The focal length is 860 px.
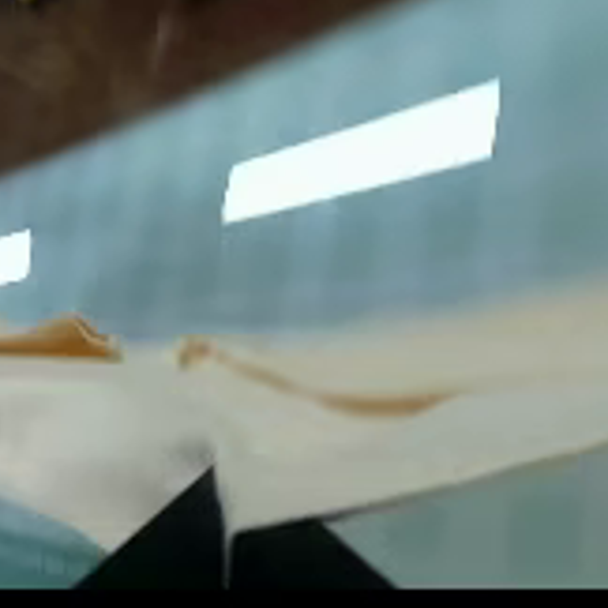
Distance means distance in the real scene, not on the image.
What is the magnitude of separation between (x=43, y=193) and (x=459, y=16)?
46.8 cm

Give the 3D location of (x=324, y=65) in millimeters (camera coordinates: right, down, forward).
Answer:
(14, -169, 620)

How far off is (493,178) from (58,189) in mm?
478

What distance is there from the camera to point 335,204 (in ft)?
1.888

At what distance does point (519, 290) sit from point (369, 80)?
0.640 ft

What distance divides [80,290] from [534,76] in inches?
16.71

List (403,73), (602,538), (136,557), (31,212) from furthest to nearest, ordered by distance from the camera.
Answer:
(31,212)
(403,73)
(602,538)
(136,557)

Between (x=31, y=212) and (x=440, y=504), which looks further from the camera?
(x=31, y=212)

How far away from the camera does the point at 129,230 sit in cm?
72.4

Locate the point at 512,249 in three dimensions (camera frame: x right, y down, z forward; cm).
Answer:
(11.2, -2.9, 48.1)

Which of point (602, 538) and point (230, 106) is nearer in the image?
point (602, 538)

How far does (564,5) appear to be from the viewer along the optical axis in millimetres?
502

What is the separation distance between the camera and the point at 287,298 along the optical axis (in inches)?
22.97

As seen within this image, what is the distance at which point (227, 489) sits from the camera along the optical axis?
179 millimetres

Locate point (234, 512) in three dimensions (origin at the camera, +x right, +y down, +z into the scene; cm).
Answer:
(-1.4, 4.3, 17.4)

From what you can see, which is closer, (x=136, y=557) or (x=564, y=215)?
(x=136, y=557)

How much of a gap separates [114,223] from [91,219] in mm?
37

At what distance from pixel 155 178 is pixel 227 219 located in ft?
0.354

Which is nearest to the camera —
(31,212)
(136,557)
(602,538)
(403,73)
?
(136,557)

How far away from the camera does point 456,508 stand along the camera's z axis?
0.464m

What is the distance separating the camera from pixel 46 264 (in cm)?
79.8

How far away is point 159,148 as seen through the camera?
73.0cm

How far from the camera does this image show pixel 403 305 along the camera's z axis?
0.519 metres
